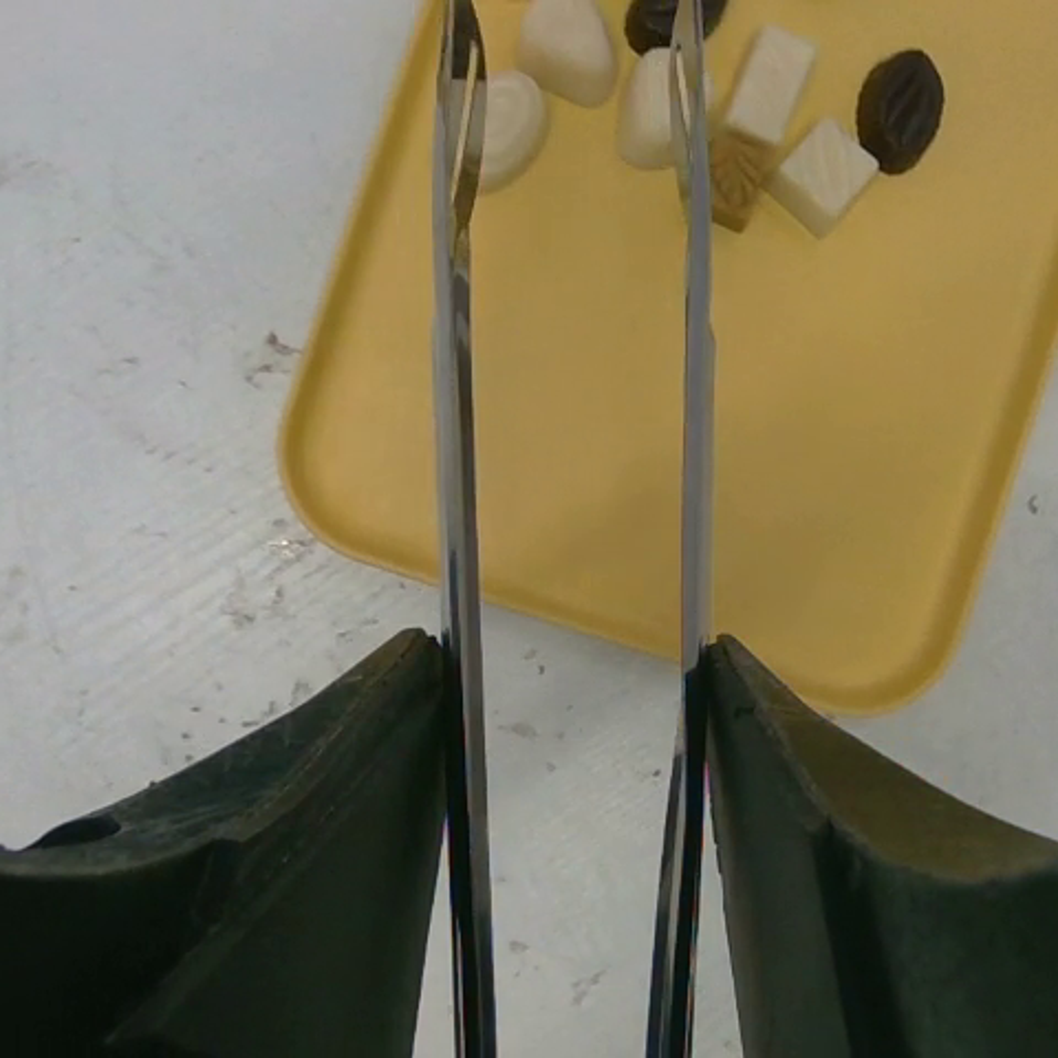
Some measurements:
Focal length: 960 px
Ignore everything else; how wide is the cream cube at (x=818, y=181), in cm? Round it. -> Probably around 3 cm.
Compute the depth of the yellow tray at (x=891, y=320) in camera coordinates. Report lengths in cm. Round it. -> Somewhere near 31 cm.
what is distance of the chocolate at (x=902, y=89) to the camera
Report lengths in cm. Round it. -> I'd say 29 cm.
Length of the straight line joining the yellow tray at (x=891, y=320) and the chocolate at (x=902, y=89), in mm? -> 70 mm
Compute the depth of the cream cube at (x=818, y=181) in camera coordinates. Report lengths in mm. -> The camera is 291 mm from the cream cube at (x=818, y=181).
